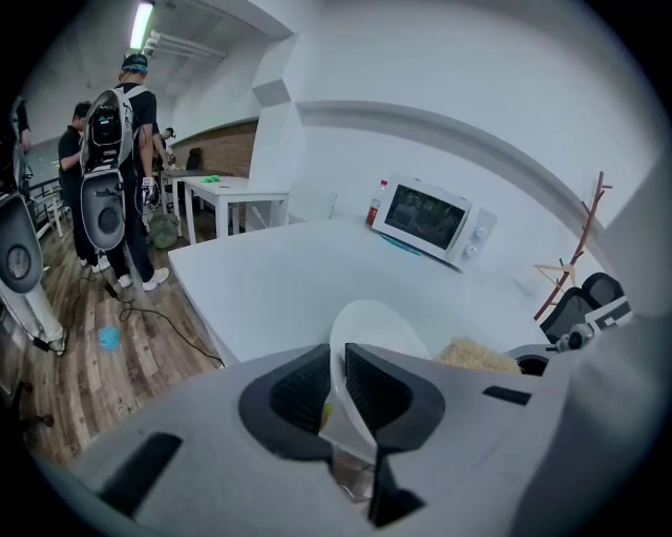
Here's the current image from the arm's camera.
A string stretched from the spot at (291, 326) to the spot at (440, 314) would measure 26.7 cm.
The camera's distance to the spot at (269, 216) comes out to 135.9 cm.
The depth of the spot at (440, 314) is 26.2 cm.
The spot at (360, 224) lies at roughly 71.1 cm from the camera.
Measured point to point, the spot at (269, 216) and the spot at (465, 183) are 153.1 cm apart.
The distance separating the spot at (360, 224) and the spot at (206, 227) is roughly 238.2 cm.
In camera coordinates, the spot at (206, 227) has a depth of 191.1 cm.
Relative to the camera, the spot at (465, 183) sits at a depth of 72.6 cm.
